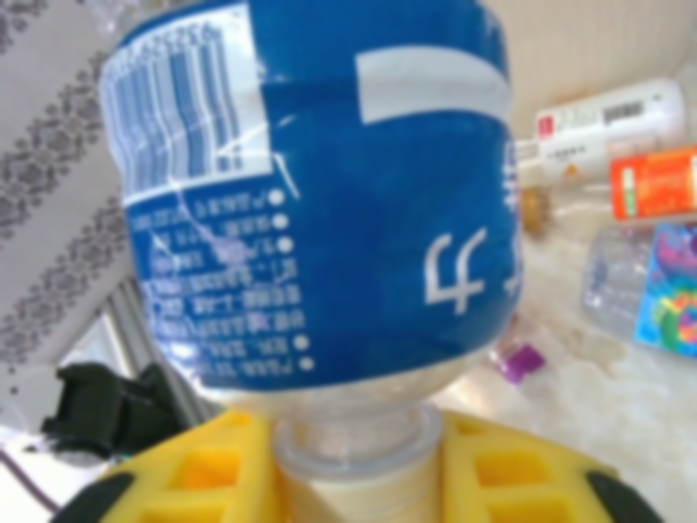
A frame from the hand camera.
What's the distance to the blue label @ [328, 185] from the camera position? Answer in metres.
0.051 metres

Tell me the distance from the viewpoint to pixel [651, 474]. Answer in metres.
0.273 metres

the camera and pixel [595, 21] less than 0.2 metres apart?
no

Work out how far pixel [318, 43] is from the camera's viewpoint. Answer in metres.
0.049 metres

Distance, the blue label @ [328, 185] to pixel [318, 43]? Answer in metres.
0.016 metres

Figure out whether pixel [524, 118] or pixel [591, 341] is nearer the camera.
pixel [591, 341]

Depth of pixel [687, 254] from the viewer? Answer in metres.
0.277 metres

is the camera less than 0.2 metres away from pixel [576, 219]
no

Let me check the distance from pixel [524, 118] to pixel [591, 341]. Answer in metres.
0.220 metres

